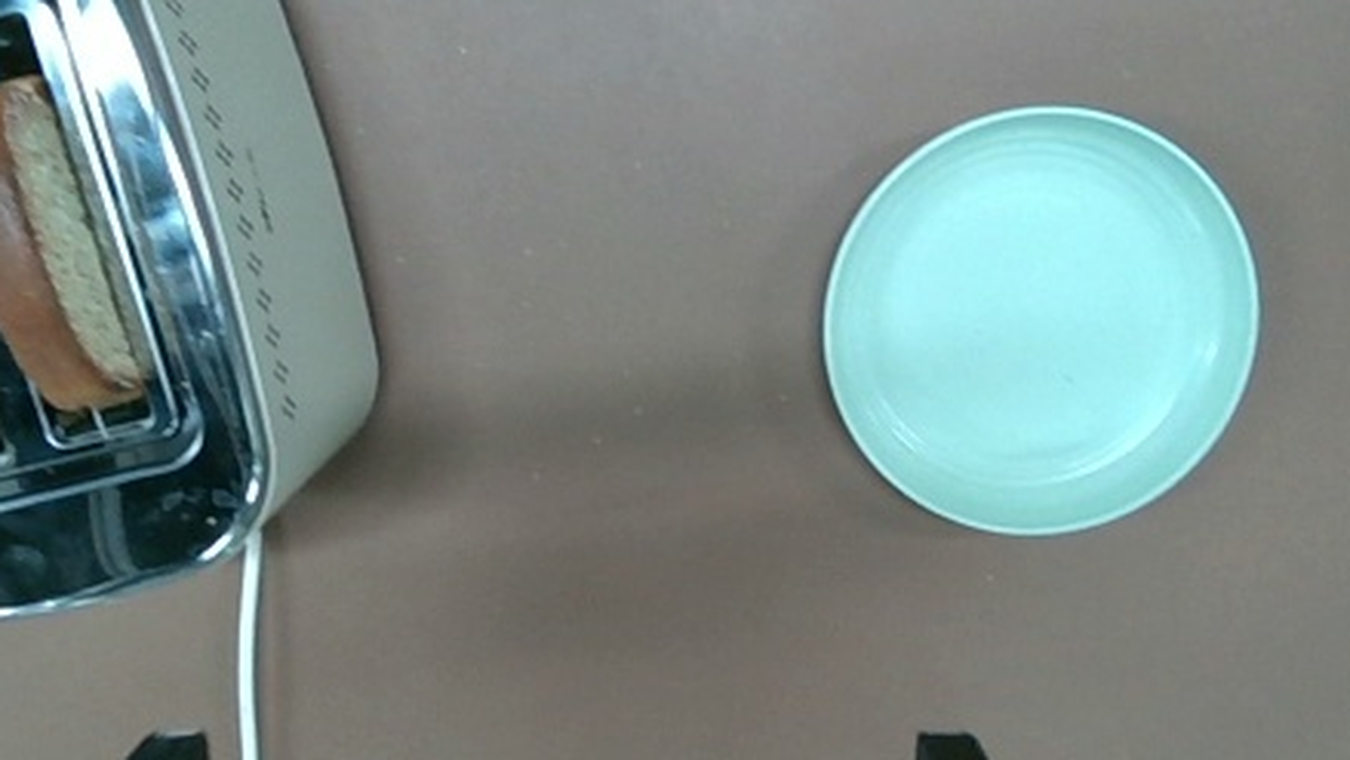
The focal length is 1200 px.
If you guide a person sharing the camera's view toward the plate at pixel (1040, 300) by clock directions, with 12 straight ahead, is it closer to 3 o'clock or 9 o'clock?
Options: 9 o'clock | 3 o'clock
3 o'clock
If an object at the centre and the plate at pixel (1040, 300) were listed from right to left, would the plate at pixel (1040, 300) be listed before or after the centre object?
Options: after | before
before
